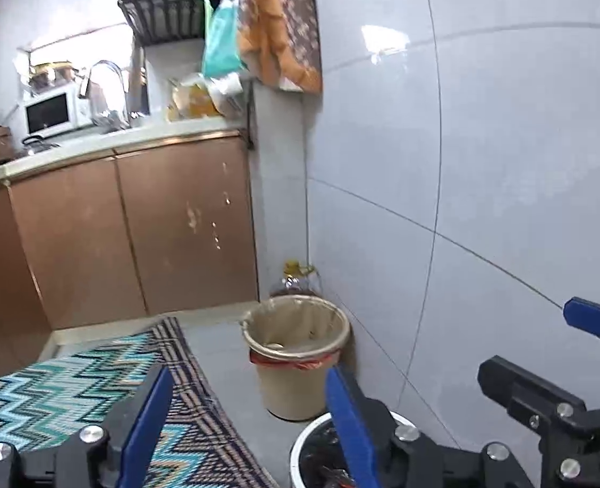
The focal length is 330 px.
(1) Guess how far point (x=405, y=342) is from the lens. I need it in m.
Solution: 0.584 m
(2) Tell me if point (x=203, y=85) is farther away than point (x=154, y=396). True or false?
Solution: True
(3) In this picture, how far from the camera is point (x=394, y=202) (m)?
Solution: 0.578 m
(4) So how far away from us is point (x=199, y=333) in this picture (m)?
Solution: 1.194 m
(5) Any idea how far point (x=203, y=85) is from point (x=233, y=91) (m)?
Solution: 0.251 m
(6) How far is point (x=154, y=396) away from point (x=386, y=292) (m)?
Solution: 0.596 m
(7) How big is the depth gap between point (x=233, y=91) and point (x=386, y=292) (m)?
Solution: 0.136 m
